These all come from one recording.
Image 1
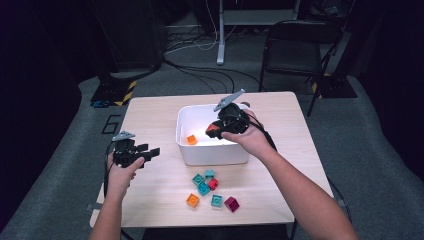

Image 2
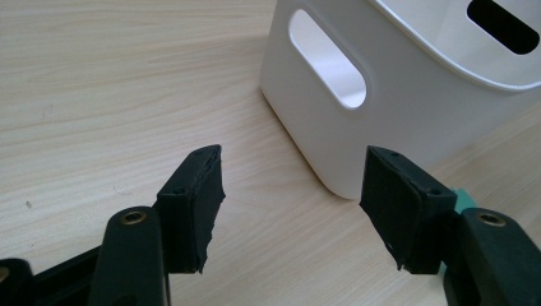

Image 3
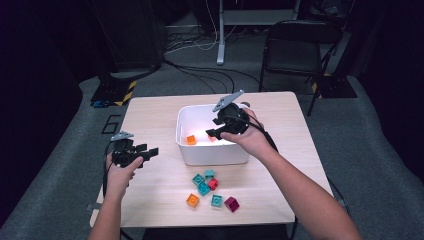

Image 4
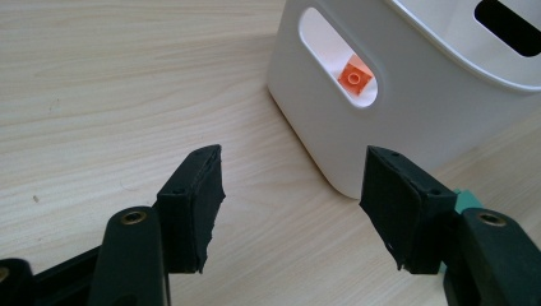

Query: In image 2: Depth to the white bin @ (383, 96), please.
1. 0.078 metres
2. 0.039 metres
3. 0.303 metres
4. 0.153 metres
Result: 4
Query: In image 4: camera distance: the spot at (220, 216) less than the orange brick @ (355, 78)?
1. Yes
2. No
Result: 1
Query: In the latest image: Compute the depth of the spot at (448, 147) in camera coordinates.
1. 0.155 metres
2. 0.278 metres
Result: 1
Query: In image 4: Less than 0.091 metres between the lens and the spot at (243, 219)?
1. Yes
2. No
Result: 2
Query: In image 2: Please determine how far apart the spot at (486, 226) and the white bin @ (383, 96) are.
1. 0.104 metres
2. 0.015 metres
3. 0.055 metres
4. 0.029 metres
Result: 1
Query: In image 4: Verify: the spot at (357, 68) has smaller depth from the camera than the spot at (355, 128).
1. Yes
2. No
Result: 2
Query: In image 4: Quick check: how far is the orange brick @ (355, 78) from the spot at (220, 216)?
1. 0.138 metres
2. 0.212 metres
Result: 2
